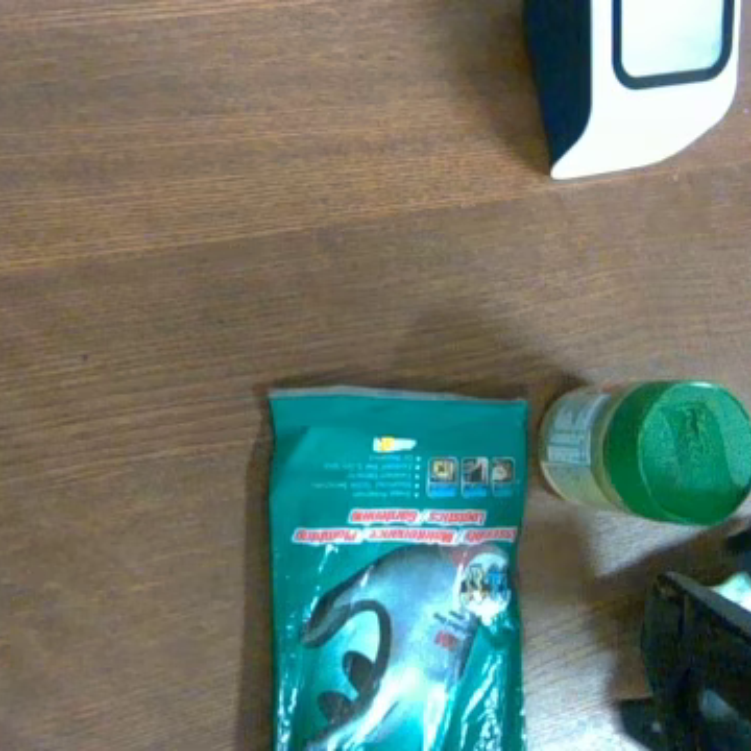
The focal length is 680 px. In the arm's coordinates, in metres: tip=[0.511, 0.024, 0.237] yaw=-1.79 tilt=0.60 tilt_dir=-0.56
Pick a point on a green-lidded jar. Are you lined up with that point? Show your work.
Green-lidded jar: pixel (647, 445)
Spot straight below the gripper: (199, 492)
Error right in the picture ≈ 0.191 m
Error up in the picture ≈ 0.024 m
Picture right, in the arm's axes = (cos(yaw), sin(yaw)) = (cos(-1.79), sin(-1.79)) = (-0.217, -0.976)
Picture up, in the arm's axes = (-sin(yaw), cos(yaw)) = (0.976, -0.217)
Move = error right · picture right + error up · picture up = 0.191 · (-0.217, -0.976) + 0.024 · (0.976, -0.217) = (-0.018, -0.192) m
New position = tip + move = (0.511, 0.024) + (-0.018, -0.192) = (0.493, -0.168) m
Length of the move = √((-0.018)² + (-0.192)²) = 0.193 m
Lined up (within 0.02 m)? 0.193 ≥ 0.02, so no
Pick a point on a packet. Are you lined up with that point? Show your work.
Packet: pixel (401, 462)
Spot straight below the gripper: (199, 492)
Error right in the picture ≈ 0.099 m
Error up in the picture ≈ 0.016 m
Picture right, in the arm's axes = (cos(yaw), sin(yaw)) = (cos(-1.79), sin(-1.79)) = (-0.217, -0.976)
Picture up, in the arm's axes = (-sin(yaw), cos(yaw)) = (0.976, -0.217)
Move = error right · picture right + error up · picture up = 0.099 · (-0.217, -0.976) + 0.016 · (0.976, -0.217) = (-0.006, -0.100) m
New position = tip + move = (0.511, 0.024) + (-0.006, -0.100) = (0.505, -0.076) m
Length of the move = √((-0.006)² + (-0.100)²) = 0.100 m
Lined up (within 0.02 m)? 0.100 ≥ 0.02, so no
